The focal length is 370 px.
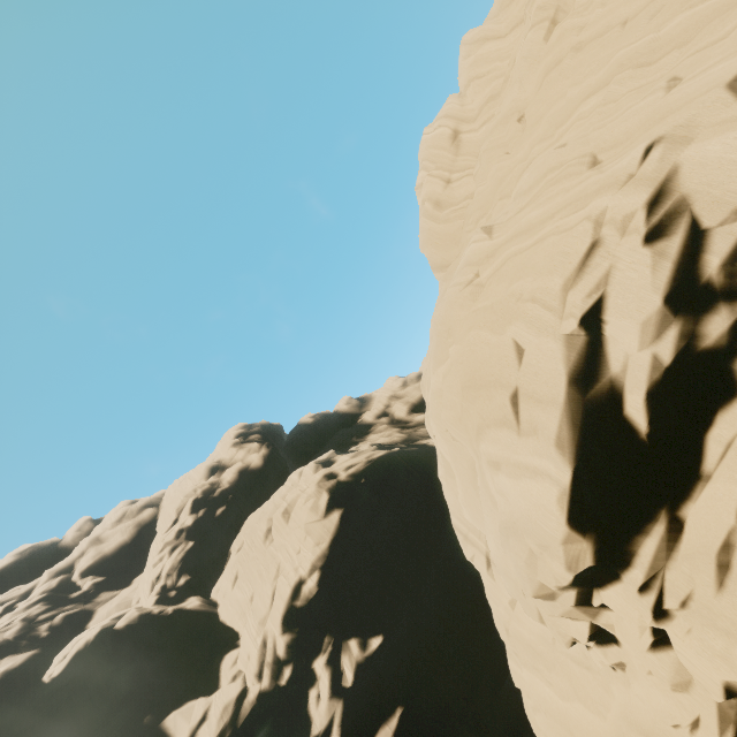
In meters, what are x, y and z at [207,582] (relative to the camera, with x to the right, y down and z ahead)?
(-24.34, 32.37, 55.84)

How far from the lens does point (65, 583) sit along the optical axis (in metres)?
66.1

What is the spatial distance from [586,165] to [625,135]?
3.49ft

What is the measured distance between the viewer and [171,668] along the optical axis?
154 feet

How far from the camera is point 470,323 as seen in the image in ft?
38.2

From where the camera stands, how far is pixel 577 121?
12398 millimetres

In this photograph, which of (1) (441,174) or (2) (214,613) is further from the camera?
(2) (214,613)

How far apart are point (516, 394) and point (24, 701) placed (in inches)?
2758

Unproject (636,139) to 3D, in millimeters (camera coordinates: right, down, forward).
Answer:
(6851, -5849, 9430)

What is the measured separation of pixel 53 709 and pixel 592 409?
67.7 m

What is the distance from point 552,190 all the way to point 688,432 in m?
7.36

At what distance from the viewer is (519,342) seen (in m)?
10.1

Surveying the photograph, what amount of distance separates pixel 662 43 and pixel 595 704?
23147 millimetres

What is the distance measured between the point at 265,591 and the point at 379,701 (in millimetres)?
16843

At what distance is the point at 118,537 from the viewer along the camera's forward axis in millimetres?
70812

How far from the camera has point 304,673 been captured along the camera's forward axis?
40.2 metres

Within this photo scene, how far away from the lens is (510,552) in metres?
11.3

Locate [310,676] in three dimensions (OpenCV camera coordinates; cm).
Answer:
(-626, 3315, 3966)

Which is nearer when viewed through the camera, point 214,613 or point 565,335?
point 565,335

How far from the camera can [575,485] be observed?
902 centimetres

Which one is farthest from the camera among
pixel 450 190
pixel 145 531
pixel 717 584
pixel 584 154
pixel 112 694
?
pixel 145 531

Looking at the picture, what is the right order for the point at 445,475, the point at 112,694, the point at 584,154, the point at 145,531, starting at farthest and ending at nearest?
the point at 145,531 > the point at 112,694 > the point at 445,475 > the point at 584,154

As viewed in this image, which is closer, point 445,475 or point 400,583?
point 445,475
